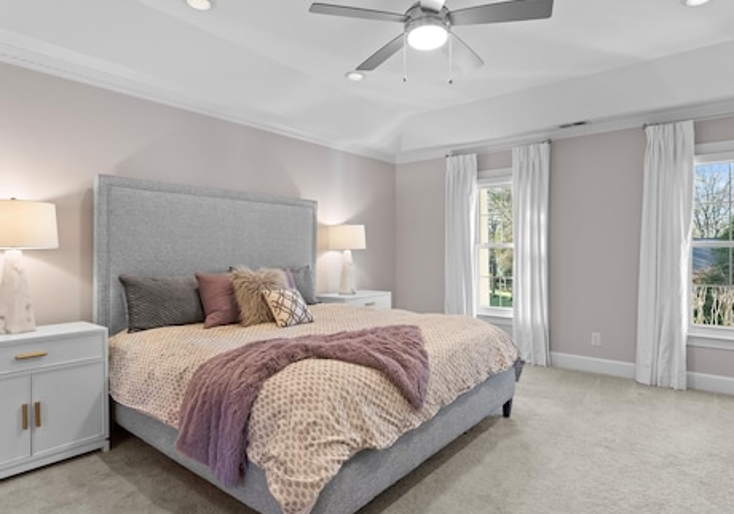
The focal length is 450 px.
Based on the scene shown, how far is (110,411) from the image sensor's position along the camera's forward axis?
295 centimetres

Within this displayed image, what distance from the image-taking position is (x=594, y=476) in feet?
8.11

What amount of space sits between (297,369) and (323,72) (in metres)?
2.96

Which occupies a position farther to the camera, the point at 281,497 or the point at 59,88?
the point at 59,88

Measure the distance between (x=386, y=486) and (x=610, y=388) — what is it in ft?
9.26

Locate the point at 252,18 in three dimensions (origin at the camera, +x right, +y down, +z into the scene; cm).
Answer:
(-77, -162, 307)

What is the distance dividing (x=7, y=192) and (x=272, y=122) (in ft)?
7.35

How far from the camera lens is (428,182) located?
229 inches

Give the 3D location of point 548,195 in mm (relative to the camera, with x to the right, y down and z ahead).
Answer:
(1932, -659, 4755)

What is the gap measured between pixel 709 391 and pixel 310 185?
423cm

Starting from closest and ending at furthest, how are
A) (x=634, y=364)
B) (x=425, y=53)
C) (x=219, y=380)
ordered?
(x=219, y=380)
(x=425, y=53)
(x=634, y=364)

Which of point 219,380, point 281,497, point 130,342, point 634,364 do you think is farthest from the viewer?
point 634,364

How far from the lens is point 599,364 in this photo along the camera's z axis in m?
4.51

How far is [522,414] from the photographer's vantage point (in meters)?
3.41

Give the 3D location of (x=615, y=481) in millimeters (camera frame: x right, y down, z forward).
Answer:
(1337, 1204, 2417)

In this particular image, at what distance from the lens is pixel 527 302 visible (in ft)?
16.1

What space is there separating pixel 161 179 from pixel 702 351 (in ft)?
16.0

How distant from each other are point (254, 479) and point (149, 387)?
37.9 inches

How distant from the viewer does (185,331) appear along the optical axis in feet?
9.83

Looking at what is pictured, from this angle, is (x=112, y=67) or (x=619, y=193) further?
(x=619, y=193)

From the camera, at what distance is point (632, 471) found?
99.2 inches

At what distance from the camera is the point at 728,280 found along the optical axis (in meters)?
3.96

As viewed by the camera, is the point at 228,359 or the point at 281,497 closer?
the point at 281,497
